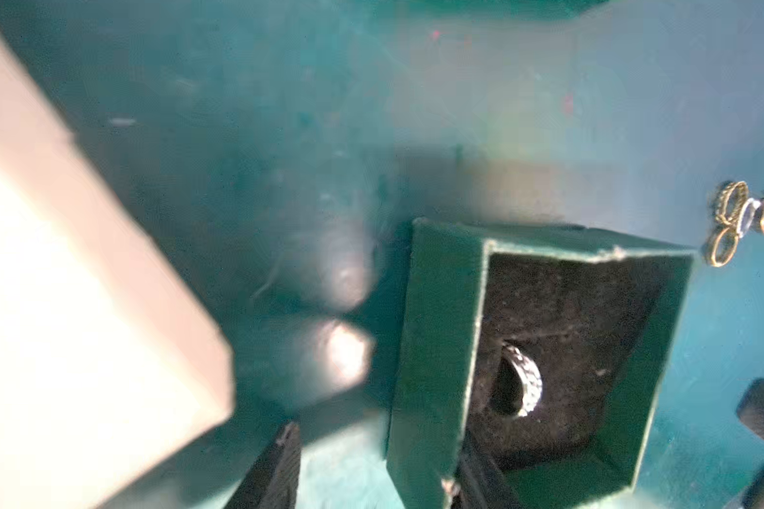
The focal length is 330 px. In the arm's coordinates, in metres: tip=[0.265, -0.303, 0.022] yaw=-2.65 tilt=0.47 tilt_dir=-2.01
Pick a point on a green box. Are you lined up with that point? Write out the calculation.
Green box: at (451, 252)
Spot straight below the gripper: (362, 399)
Offset right in the picture ≈ 0.017 m
Offset up in the picture ≈ 0.048 m
Picture right, in the arm's axes = (cos(yaw), sin(yaw)) = (cos(-2.65), sin(-2.65)) = (-0.882, -0.472)
Picture up, in the arm's axes = (-sin(yaw), cos(yaw)) = (0.472, -0.882)
Move = offset right × picture right + offset up × picture up = 0.017 × (-0.882, -0.472) + 0.048 × (0.472, -0.882) = (0.008, -0.050) m
Target = tip + move = (0.265, -0.303) + (0.008, -0.050) = (0.273, -0.353) m
Length of the move = √(0.008² + (-0.050)²) = 0.051 m
Lined up (within 0.02 m)? 0.051 ≥ 0.02, so no
